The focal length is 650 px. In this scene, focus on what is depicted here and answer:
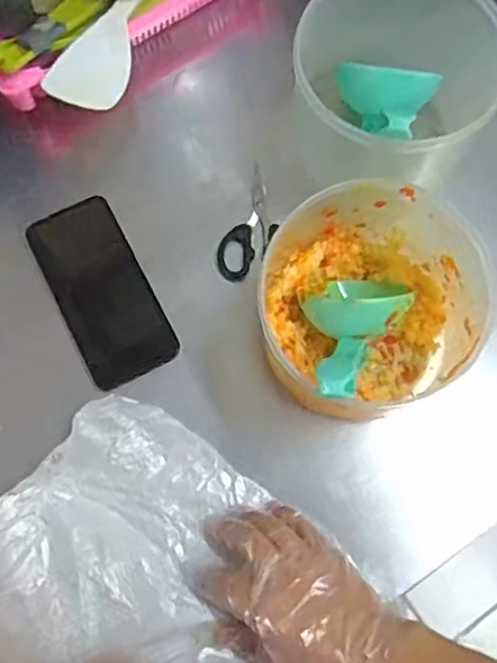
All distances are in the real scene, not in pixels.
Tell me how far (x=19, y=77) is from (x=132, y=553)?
41.5 centimetres

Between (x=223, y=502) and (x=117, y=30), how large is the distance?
42.8cm

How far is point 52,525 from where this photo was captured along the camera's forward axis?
1.724 feet

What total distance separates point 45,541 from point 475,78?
525mm

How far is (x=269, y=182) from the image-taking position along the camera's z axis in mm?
601

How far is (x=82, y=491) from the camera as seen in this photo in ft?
1.741

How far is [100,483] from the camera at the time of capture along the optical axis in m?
0.535

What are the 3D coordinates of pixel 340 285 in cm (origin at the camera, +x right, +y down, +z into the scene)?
(7.7, -3.9, 55.5)

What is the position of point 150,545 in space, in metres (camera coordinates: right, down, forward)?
(-0.080, 0.174, 0.528)

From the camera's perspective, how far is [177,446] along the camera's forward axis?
21.68 inches

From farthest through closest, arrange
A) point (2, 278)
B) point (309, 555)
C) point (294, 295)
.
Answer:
point (2, 278) → point (294, 295) → point (309, 555)

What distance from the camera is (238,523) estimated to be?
50.2 cm

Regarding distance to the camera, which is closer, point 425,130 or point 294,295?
point 294,295

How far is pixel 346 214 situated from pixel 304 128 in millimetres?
101

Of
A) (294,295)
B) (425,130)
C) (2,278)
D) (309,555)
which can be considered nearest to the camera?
(309,555)

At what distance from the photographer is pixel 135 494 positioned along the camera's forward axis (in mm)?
539

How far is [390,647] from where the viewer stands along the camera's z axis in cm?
43.7

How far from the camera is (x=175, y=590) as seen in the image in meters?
0.517

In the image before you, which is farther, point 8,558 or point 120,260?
point 120,260

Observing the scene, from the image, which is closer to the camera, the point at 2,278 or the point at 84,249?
the point at 84,249

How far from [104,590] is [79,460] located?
0.103 m

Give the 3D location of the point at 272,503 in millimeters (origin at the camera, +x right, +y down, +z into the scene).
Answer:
(20, 142, 537)

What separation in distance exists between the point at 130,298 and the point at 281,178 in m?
0.174
